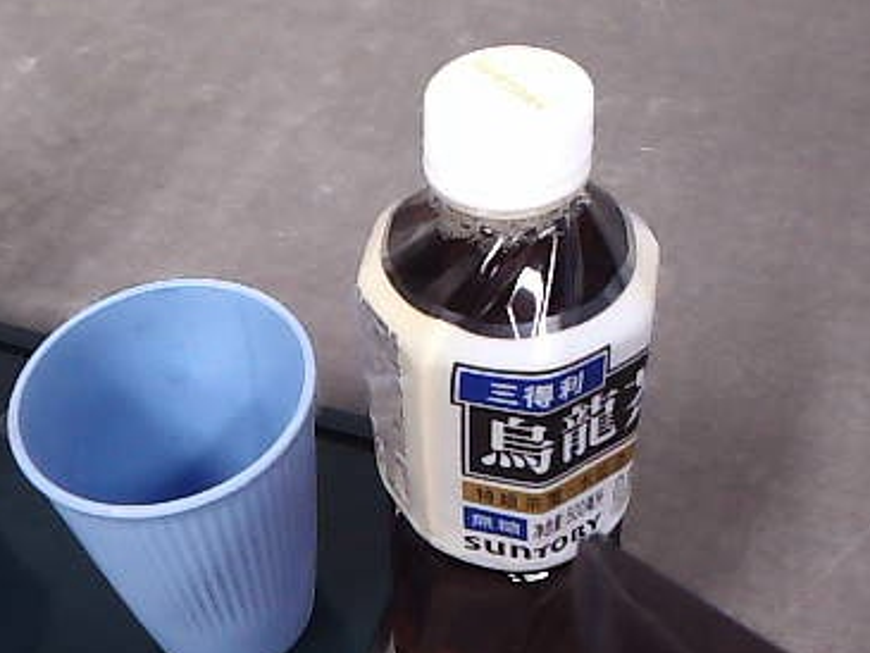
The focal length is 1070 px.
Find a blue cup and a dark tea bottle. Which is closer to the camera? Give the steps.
Blue cup: pixel (160, 411), depth ≈ 33.9 cm
Dark tea bottle: pixel (506, 275), depth ≈ 20.2 cm
Compare the depths: 20.2 < 33.9
Closer: dark tea bottle
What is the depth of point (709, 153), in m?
0.488
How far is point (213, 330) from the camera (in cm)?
32.0
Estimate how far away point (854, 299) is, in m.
0.417
